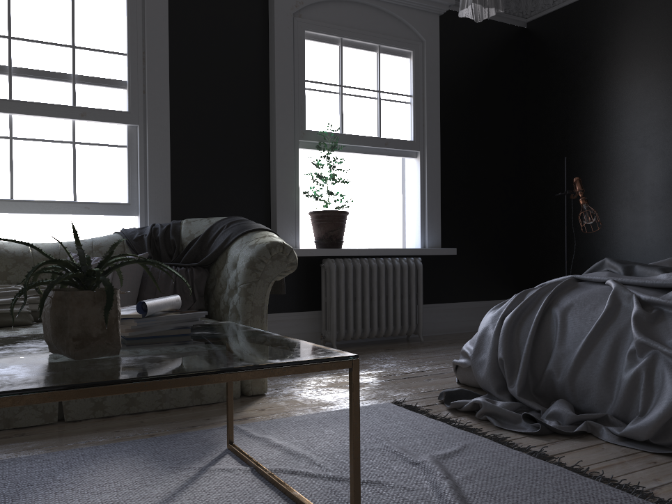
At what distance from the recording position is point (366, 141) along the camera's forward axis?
598cm

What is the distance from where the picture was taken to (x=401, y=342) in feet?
19.6

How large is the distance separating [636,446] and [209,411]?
6.99 feet

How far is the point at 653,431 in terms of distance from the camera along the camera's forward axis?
261 centimetres

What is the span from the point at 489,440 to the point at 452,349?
2708 mm

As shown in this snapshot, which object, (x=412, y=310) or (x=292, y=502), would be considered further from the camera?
(x=412, y=310)

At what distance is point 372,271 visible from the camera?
18.7 feet

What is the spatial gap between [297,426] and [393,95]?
402 cm

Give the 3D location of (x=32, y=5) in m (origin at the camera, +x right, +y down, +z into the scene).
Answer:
(-2.24, -1.81, 4.60)

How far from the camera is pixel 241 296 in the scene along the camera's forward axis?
3744mm

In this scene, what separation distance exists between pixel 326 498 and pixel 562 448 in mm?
1152

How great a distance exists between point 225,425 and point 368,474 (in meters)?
0.96

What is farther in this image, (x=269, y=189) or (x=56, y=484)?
(x=269, y=189)

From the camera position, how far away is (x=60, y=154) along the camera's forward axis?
473 centimetres

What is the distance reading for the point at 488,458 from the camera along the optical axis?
253 centimetres

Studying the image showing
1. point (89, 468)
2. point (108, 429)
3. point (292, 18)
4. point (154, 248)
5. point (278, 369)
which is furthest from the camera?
point (292, 18)

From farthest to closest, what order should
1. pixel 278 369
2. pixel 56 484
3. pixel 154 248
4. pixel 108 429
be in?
pixel 154 248
pixel 108 429
pixel 56 484
pixel 278 369

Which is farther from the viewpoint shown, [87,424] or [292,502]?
[87,424]

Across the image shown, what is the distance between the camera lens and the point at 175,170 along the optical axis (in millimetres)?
5184

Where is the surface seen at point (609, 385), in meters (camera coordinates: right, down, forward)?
(1.32, 0.64, 2.96)

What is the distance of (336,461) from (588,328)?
1.52 metres

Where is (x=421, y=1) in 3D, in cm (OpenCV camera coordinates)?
(85, -249, 619)

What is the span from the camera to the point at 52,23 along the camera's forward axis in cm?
467
